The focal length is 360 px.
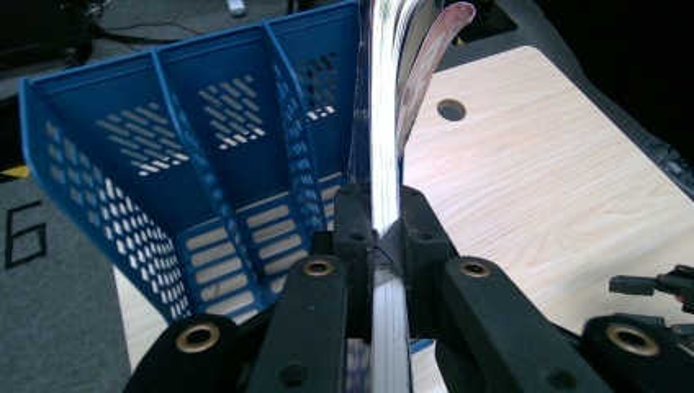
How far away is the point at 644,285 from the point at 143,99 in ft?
1.789

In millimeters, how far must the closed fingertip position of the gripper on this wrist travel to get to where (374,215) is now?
21

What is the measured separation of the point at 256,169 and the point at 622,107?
59.86 inches

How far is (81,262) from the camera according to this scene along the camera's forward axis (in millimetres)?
1079

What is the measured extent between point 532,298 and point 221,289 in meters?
0.398

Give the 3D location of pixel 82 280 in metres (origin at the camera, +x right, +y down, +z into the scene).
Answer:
(-0.790, 0.252, 1.053)

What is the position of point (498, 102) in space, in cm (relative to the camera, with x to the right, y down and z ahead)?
(26.7, -16.6, 62.3)

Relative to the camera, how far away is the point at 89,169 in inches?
11.03

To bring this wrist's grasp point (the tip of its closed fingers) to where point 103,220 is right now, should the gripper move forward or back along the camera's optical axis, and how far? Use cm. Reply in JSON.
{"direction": "forward", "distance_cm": 15.7}

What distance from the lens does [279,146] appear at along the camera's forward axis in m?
0.419

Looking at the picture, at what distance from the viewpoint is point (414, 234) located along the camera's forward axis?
0.083 m

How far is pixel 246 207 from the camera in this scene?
0.497 m

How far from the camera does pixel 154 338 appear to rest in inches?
16.20

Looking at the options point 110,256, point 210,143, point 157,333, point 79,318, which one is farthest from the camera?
point 79,318

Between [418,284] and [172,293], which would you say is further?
[172,293]

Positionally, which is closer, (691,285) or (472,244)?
(691,285)

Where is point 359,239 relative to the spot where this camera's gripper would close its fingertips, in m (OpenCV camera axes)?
(-0.007, 0.003, -0.029)

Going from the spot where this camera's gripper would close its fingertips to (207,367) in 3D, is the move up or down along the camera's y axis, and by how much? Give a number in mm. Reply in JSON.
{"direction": "down", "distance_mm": 18}

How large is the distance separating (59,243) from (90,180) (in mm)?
1098

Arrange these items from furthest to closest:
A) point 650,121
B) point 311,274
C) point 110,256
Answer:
point 650,121, point 110,256, point 311,274

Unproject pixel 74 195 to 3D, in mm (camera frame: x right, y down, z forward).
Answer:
(-186, -1, 240)

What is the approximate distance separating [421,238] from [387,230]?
0.034ft

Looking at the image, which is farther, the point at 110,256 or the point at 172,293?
the point at 172,293

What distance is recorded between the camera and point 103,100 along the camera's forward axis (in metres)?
0.273

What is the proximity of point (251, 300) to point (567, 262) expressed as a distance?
0.425 m

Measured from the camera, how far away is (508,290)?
0.217ft

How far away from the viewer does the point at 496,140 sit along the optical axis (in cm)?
58.1
